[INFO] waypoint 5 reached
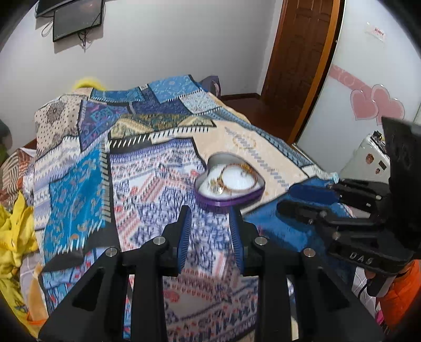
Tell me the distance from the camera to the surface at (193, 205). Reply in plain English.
Roughly 229 millimeters from the viewpoint.

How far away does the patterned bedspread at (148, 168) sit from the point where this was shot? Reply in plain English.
254 millimeters.

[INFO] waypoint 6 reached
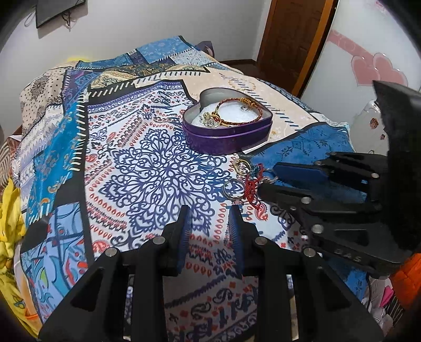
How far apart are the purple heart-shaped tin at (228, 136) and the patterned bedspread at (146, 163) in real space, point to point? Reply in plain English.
Best guess: 87 millimeters.

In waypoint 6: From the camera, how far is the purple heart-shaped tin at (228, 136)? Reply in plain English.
I'd estimate 155 millimeters.

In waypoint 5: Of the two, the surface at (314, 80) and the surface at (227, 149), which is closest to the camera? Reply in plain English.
The surface at (227, 149) sits closer.

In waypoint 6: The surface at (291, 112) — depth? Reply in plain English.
The camera is 226 millimeters from the surface at (291, 112).

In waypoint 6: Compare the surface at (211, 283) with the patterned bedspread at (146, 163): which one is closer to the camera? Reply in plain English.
That would be the surface at (211, 283).

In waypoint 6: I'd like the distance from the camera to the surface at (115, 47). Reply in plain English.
It's roughly 812 millimeters from the lens.

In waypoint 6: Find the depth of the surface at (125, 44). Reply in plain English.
It's about 843 millimeters away.

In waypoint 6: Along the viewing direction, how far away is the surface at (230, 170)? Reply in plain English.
Approximately 165 millimeters.

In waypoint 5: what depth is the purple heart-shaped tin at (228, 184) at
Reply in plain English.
Estimated at 239 millimeters.

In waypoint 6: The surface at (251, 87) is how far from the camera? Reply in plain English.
Depth: 266 millimeters.

